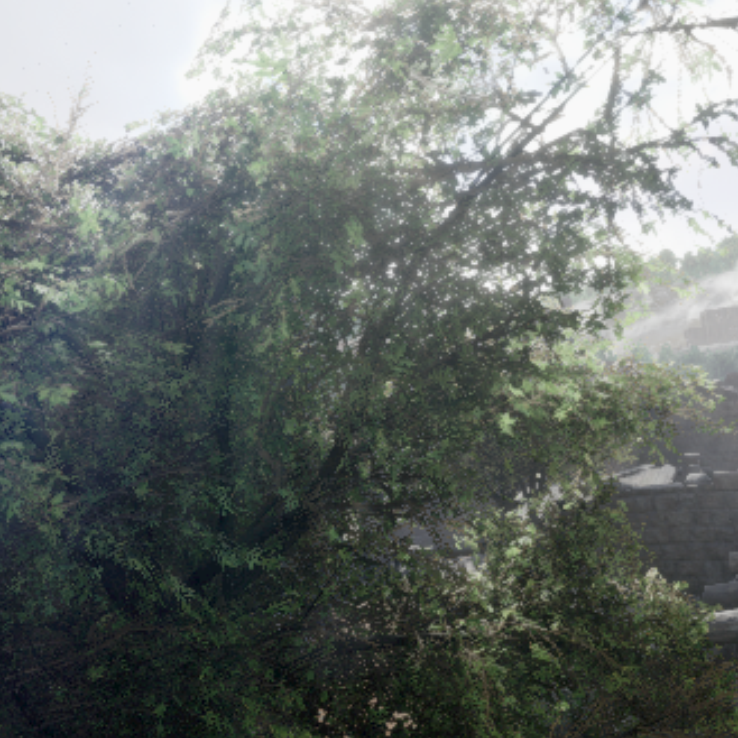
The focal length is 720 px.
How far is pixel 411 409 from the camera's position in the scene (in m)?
2.64

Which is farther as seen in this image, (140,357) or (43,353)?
(140,357)

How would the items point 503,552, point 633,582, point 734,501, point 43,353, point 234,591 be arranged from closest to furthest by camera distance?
point 43,353, point 234,591, point 633,582, point 503,552, point 734,501

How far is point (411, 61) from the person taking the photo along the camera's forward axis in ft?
11.6

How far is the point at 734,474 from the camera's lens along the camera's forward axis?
658 inches

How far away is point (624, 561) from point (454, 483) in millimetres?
1865

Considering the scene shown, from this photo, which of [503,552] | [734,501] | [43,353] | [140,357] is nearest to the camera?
[43,353]

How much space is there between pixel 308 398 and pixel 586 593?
121 inches

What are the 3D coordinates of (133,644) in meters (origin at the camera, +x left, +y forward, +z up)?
(0.75, 2.14, -0.88)

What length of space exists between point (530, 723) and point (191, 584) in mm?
1963

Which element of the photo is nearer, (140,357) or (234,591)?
(140,357)

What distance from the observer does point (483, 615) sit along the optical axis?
14.2ft

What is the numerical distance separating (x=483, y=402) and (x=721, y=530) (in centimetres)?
1677

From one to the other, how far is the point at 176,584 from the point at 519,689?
2.81 meters

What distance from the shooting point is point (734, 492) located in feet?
54.9

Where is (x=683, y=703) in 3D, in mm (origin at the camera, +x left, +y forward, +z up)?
(-1577, 3410, -1683)

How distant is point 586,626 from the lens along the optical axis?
3.89 meters

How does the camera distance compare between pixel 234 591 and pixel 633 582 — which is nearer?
pixel 234 591

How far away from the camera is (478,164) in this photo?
2.10 meters

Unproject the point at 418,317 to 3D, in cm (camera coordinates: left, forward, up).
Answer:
(-14, 209, 13)

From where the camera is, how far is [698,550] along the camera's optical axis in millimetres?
17123

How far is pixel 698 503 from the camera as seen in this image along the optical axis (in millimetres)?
17139

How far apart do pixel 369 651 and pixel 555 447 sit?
5.69ft
